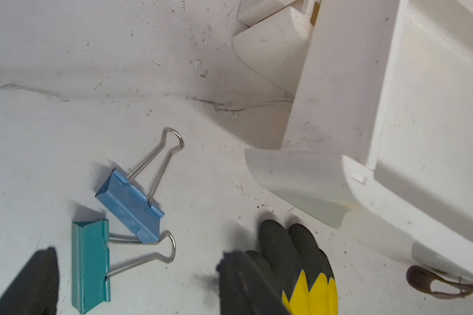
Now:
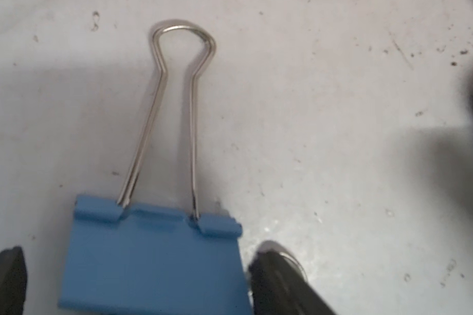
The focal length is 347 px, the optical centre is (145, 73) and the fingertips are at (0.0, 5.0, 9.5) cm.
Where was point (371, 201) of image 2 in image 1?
[209, 239]
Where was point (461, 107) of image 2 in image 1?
[254, 225]
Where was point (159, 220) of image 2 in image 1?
[140, 192]
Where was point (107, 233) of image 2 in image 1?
[120, 185]
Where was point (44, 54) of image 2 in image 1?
[128, 113]
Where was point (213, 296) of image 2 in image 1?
[146, 232]
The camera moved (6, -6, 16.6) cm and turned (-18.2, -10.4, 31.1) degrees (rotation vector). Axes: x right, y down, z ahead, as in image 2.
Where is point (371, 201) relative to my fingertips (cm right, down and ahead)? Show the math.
In image 1: (209, 239)
Lens distortion: small, but non-square pixels can throw off triangulation
Depth by eye ≈ 11.7 cm
Right of the camera ≈ 7.7 cm
Down from the camera ≈ 4.0 cm
Offset = (right, down, depth) - fingertips = (7.7, 4.0, 11.7) - (0.0, 5.0, 9.5) = (7.7, -1.0, 2.2) cm
Between the fingers? no
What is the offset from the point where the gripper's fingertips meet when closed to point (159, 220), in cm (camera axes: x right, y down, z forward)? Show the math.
In image 1: (140, 192)
Lens distortion: small
Without the rotation = (140, 192) rotated by (18.2, 10.4, -31.1) degrees = (232, 53)
Disparity in y = 53 - 220 = -167 px
Pixels from centre = 53 - 73 = -20 px
Depth = (focal length · move down - pixels from centre · move ahead) / disparity = (347 · (-6) - (-20) · 16.6) / (-167) = (-2082 - (-332)) / (-167) = -1750 / (-167) = 10.5 cm
Right of the camera ≈ 0.4 cm
Down from the camera ≈ 4.2 cm
Offset = (right, down, depth) - fingertips = (0.4, 4.2, 10.5) - (0.0, 5.0, 9.5) = (0.4, -0.8, 1.0) cm
Between the fingers? maybe
